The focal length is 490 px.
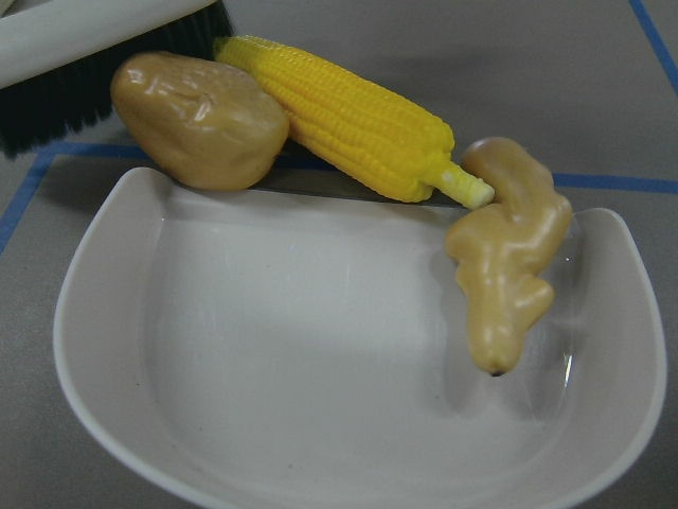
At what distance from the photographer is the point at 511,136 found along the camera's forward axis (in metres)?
0.30

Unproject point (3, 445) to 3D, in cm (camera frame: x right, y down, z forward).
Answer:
(-13.4, 7.5, 19.5)

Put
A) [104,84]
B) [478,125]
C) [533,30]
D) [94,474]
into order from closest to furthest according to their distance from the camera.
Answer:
[94,474]
[104,84]
[478,125]
[533,30]

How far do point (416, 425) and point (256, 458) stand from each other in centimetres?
6.5

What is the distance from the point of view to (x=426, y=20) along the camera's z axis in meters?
0.37

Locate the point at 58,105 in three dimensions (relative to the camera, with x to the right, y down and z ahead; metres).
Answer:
(-0.142, -0.077, 0.249)

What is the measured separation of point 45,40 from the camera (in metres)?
0.20

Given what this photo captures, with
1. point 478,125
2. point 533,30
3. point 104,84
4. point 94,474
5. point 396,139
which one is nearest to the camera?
point 94,474

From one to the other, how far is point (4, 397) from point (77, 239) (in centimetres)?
8.3

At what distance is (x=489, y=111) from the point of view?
1.030 ft

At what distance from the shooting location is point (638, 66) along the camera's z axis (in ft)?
1.13

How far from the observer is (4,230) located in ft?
0.84

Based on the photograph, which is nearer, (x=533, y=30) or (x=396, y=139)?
(x=396, y=139)

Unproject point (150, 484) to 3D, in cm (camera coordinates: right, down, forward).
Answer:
(-7.2, 8.7, 18.9)

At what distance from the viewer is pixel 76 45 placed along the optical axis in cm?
21.0

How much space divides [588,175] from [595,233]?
0.06 meters

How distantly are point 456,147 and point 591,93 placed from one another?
0.11 metres

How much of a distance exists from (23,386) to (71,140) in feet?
0.50

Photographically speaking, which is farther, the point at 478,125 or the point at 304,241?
the point at 478,125

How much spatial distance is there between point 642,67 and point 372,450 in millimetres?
326

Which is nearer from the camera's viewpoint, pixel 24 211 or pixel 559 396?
pixel 559 396

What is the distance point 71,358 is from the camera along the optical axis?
178 millimetres

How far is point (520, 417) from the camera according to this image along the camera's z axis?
0.20 metres
